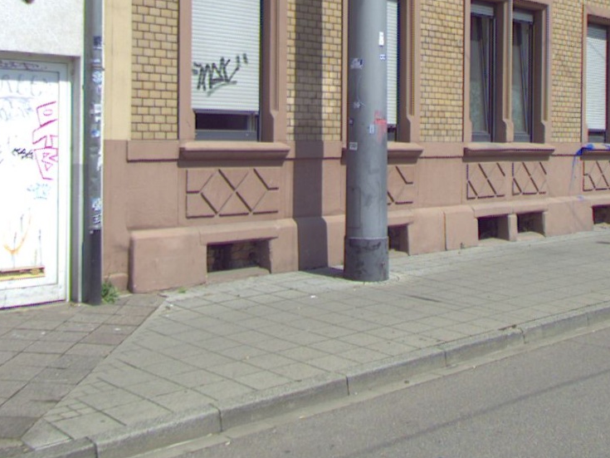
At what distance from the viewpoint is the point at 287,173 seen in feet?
29.0

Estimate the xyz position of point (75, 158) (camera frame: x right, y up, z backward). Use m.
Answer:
(-2.04, 0.60, -7.27)

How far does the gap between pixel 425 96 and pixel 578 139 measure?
373cm

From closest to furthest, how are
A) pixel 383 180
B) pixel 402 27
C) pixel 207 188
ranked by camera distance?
pixel 207 188 < pixel 383 180 < pixel 402 27

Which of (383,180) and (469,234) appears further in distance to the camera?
(469,234)

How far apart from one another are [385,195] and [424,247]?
6.62ft

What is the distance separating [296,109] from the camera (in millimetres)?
8842

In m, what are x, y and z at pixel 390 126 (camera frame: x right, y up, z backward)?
(1.08, 1.24, -10.34)

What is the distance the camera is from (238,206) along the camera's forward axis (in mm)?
8390

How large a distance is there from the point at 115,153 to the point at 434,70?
4.61 metres

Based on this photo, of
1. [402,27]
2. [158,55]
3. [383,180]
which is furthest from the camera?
[402,27]

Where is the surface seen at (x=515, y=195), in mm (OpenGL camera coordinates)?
(2981, 465, -11747)

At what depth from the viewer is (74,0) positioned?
699 cm

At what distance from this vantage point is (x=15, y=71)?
689 cm

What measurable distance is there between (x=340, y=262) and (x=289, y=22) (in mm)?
2618

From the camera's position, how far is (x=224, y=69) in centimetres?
838

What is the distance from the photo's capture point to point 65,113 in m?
7.19

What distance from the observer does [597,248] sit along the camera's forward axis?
10.9m

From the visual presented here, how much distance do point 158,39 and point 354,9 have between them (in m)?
2.02

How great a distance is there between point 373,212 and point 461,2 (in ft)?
12.4

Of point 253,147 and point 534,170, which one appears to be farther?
point 534,170

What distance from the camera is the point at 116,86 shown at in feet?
24.1

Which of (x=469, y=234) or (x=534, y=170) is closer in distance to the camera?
(x=469, y=234)
